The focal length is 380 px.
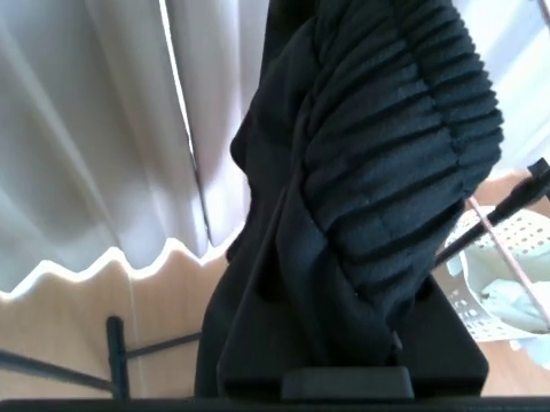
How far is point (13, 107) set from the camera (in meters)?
0.643

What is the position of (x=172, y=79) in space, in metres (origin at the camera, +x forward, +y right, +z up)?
(0.690, -0.185, 0.230)

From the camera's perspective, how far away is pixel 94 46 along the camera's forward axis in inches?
23.02

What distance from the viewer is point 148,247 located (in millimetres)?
1215

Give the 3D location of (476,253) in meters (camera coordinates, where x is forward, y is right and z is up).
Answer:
(1.267, 0.711, -0.168)

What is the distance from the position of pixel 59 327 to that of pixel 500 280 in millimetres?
1467

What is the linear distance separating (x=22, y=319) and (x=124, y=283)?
304 millimetres

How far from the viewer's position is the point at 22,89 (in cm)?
61.9

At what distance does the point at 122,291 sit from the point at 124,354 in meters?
0.204

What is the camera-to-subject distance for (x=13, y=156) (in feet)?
2.424

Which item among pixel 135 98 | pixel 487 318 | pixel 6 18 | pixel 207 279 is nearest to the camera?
pixel 6 18

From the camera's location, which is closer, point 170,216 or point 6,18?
point 6,18

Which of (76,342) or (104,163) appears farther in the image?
(76,342)

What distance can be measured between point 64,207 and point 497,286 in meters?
1.332

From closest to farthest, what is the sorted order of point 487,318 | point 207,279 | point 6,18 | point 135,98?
point 6,18 < point 135,98 < point 487,318 < point 207,279

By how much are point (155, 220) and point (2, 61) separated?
1.964ft

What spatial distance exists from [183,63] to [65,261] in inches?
31.37

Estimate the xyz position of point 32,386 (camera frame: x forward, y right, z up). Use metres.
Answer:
(1.103, -0.689, -0.516)

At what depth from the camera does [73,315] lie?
119.9 cm

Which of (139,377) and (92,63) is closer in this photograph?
(92,63)

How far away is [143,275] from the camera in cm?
127.8

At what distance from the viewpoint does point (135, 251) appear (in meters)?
1.206

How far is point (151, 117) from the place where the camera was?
2.465ft
